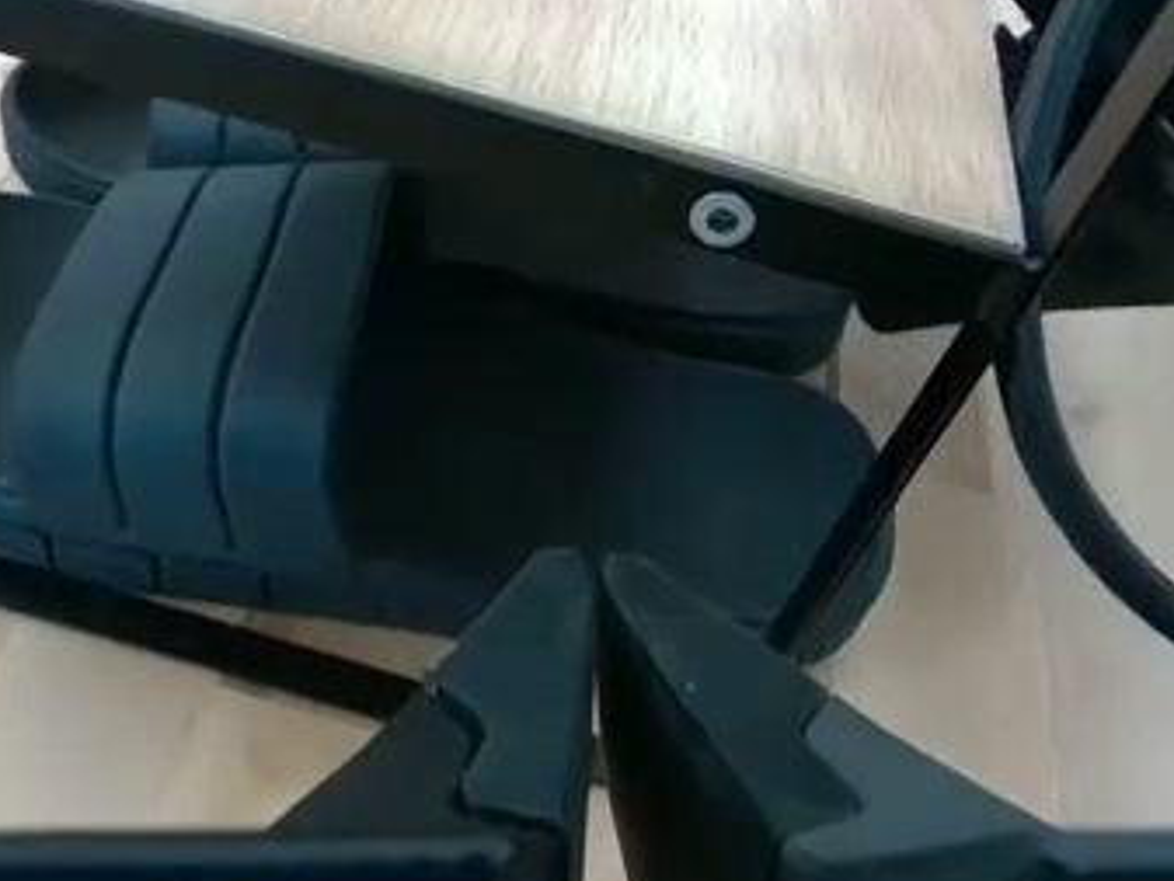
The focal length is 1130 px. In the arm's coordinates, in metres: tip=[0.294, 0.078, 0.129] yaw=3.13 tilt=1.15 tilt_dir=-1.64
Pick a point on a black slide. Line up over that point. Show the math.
Black slide: at (228, 409)
Going straight down, the gripper lands: below the image
Gap right in the image ≈ -0.051 m
Gap up in the image ≈ 0.079 m
Image right, in the arm's axes = (cos(yaw), sin(yaw)) = (cos(3.13), sin(3.13)) = (-1.000, 0.012)
Image up, in the arm's axes = (-sin(yaw), cos(yaw)) = (-0.012, -1.000)
Move = gap right × image right + gap up × image up = -0.051 × (-1.000, 0.012) + 0.079 × (-0.012, -1.000) = (0.050, -0.080) m
Target = tip + move = (0.294, 0.078) + (0.050, -0.080) = (0.344, -0.002) m
Distance to move = √(0.050² + (-0.080)²) = 0.094 m
Already lined up (within 0.02 m)? 0.094 ≥ 0.02, so no
